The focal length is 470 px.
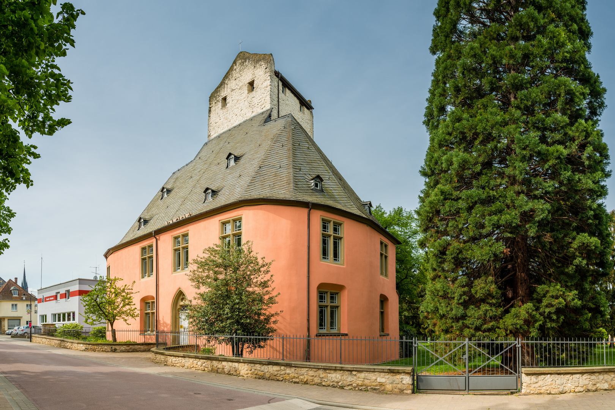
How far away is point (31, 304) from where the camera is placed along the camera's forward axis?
62.6m

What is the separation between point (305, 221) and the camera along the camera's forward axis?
63.0 ft

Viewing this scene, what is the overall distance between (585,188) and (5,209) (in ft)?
76.2

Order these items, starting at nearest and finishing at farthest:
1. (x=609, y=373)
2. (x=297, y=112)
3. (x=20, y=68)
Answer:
1. (x=20, y=68)
2. (x=609, y=373)
3. (x=297, y=112)

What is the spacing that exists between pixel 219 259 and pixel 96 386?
591cm

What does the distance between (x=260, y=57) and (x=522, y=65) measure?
687 inches

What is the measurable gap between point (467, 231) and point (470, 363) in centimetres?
427

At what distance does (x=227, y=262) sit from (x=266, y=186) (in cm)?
456

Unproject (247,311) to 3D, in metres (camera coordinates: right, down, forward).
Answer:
(-2.04, 3.62, 16.03)

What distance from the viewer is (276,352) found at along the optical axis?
1764 cm

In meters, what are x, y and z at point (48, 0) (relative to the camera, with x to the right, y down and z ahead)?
(-4.48, -3.54, 8.18)

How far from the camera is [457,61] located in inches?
713

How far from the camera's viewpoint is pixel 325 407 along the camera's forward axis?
426 inches

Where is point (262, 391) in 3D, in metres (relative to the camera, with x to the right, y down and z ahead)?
(-1.17, 4.81, 12.20)

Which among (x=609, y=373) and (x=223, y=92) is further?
(x=223, y=92)

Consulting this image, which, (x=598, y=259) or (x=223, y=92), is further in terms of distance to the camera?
(x=223, y=92)

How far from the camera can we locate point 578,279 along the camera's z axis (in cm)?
1520

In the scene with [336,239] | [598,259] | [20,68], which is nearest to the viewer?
[20,68]

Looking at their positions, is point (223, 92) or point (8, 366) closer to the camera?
point (8, 366)

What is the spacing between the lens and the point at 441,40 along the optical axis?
1917cm

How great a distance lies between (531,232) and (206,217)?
533 inches

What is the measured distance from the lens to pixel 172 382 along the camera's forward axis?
530 inches

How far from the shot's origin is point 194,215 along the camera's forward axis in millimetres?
22047
